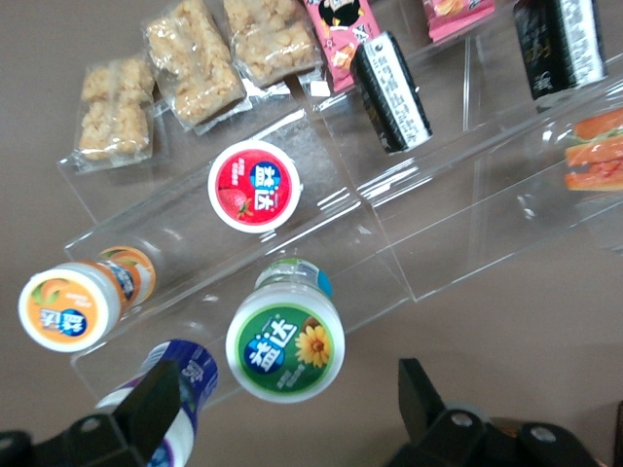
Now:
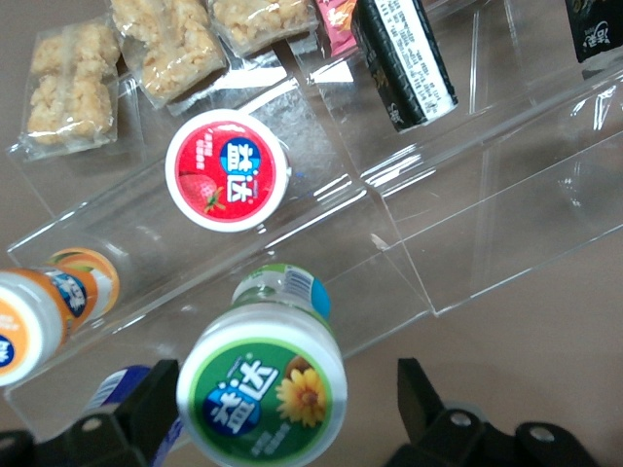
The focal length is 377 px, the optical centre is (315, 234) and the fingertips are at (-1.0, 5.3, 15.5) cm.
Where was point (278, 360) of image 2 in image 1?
[297, 319]
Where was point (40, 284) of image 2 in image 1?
[103, 272]
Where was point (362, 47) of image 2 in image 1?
[358, 86]
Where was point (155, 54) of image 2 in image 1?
[186, 86]
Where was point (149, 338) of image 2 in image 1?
[184, 318]
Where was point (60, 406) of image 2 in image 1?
[116, 371]
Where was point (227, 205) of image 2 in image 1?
[254, 212]
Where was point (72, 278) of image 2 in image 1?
[123, 270]
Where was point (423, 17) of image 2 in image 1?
[405, 68]
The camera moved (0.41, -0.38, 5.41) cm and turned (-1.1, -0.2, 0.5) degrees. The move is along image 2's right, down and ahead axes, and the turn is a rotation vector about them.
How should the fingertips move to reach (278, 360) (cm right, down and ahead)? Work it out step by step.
In image 1: (297, 319)
Lens distortion: small
Corrected for the turn = (297, 319) rotated by (1.1, 0.2, -0.5) degrees = (299, 312)
Disparity in y = 312 - 360 = -48 px
Pixels from centre = 312 - 234 = 78 px
Depth = (focal length * move down - pixels from centre * move ahead) / disparity = (377 * (-0.38) - 78 * 5.41) / (-48) = (-143.26 - 421.98) / (-48) = -565.24 / (-48) = 11.8 cm
Right of the camera = (x - centre x) * depth / focal length = (278 - 315) * 11.8 / 377 = -1.2 cm
Down from the camera = (y - centre y) * depth / focal length = (360 - 234) * 11.8 / 377 = 3.9 cm
From the fingertips = (right, down, depth) - fingertips = (-1.2, 3.9, 11.8) - (-1.0, 5.3, 15.5) = (-0.2, -1.4, -3.7) cm
Between the fingers? maybe
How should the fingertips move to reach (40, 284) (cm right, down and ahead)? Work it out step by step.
In image 1: (103, 272)
Lens distortion: small
Corrected for the turn = (103, 272) rotated by (1.1, 0.2, -0.5) degrees = (105, 266)
Disparity in x = 105 - 40 = 65 px
Pixels from centre = 105 - 315 = -210 px
Depth = (focal length * move right - pixels from centre * move ahead) / disparity = (377 * 0.41 - (-210) * 5.41) / 65 = (154.57 - (-1136.1)) / 65 = 1290.67 / 65 = 19.9 cm
Right of the camera: about -14.7 cm
Down from the camera: about 2.7 cm
From the fingertips = (right, down, depth) - fingertips = (-14.7, 2.7, 19.9) - (-1.0, 5.3, 15.5) = (-13.7, -2.6, 4.4) cm
Between the fingers? no
